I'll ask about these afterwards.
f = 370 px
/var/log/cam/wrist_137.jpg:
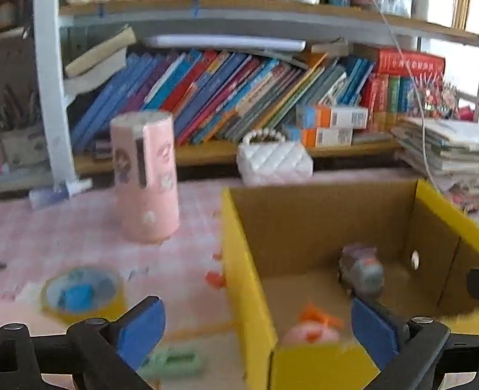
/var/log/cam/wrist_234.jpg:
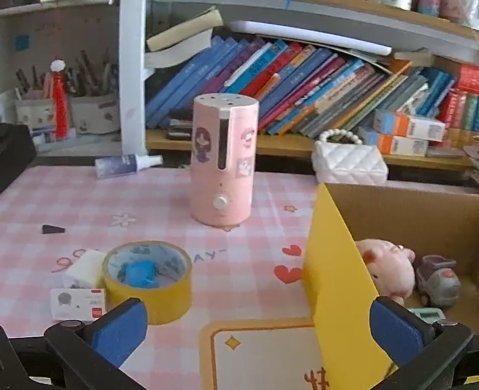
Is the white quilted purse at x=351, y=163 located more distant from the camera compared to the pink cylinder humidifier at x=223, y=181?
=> yes
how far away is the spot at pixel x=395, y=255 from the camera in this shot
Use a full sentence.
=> The spot at pixel x=395, y=255 has a depth from the camera of 11.7 inches.
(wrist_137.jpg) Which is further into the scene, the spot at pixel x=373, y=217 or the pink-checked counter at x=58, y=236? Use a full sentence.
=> Comparing how far the spot at pixel x=373, y=217 and the pink-checked counter at x=58, y=236 are from the camera, the farther is the pink-checked counter at x=58, y=236.
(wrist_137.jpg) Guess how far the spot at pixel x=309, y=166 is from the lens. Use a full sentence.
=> As far as I can tell, the spot at pixel x=309, y=166 is 26.1 inches from the camera.
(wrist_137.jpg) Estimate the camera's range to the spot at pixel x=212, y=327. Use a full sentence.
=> The distance between the camera and the spot at pixel x=212, y=327 comes out to 14.2 inches.
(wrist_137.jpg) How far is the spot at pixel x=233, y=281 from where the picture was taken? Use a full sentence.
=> Along the camera's viewing axis, the spot at pixel x=233, y=281 is 13.5 inches out.
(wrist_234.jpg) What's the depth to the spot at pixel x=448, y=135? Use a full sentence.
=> As far as I can tell, the spot at pixel x=448, y=135 is 30.0 inches from the camera.
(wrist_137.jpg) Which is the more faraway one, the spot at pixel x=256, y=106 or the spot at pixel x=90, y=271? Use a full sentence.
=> For the spot at pixel x=256, y=106 versus the spot at pixel x=90, y=271, the deeper object is the spot at pixel x=256, y=106.
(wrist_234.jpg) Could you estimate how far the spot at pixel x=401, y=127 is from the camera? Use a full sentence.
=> As far as I can tell, the spot at pixel x=401, y=127 is 27.1 inches from the camera.
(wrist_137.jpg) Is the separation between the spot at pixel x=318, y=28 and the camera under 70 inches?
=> yes
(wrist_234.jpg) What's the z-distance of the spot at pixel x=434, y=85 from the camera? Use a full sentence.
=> Relative to the camera, the spot at pixel x=434, y=85 sits at a depth of 28.1 inches.
